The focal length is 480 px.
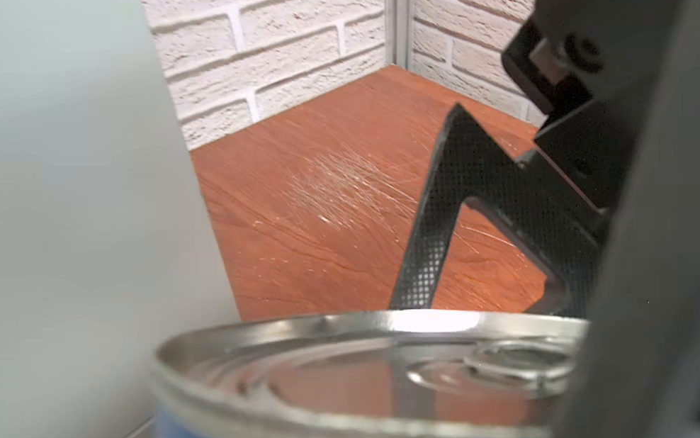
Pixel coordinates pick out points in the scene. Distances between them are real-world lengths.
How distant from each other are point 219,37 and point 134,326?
0.436m

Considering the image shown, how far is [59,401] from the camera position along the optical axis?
0.951ft

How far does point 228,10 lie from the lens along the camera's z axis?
2.160 ft

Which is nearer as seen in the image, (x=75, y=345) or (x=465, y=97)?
(x=75, y=345)

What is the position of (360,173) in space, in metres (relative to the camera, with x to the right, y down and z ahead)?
(0.018, -0.046, 0.600)

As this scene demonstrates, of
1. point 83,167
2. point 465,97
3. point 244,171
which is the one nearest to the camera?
point 83,167

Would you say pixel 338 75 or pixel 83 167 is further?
pixel 338 75

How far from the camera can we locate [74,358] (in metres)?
0.288

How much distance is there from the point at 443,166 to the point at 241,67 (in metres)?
0.613

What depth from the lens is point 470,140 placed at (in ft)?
0.403

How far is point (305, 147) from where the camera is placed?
0.646m

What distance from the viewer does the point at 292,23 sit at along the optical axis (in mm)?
726

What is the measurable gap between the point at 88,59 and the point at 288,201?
0.323 metres

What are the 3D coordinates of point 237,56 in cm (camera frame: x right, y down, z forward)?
(-12.7, -18.0, 68.7)

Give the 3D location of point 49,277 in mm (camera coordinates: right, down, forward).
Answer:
(-136, 29, 263)

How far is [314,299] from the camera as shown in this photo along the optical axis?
1.466ft

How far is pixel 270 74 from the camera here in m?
0.728

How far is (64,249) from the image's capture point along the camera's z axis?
26.4 cm

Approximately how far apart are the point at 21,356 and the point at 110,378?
0.051m

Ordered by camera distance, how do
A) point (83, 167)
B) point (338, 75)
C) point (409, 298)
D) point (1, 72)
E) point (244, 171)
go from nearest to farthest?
point (409, 298) < point (1, 72) < point (83, 167) < point (244, 171) < point (338, 75)

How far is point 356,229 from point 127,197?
0.270 meters

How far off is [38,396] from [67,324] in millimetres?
40
